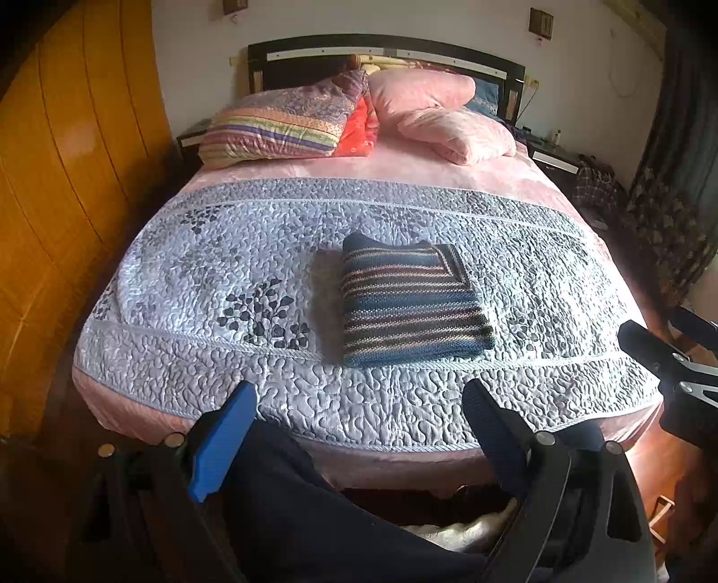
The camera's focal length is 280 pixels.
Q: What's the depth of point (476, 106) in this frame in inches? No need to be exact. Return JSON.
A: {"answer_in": 51}
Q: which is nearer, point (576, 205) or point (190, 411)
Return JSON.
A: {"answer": "point (190, 411)"}
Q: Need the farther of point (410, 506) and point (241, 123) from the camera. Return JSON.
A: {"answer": "point (241, 123)"}
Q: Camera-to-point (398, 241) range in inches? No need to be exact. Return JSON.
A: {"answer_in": 26}
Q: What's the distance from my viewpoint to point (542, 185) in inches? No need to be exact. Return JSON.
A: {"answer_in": 38}
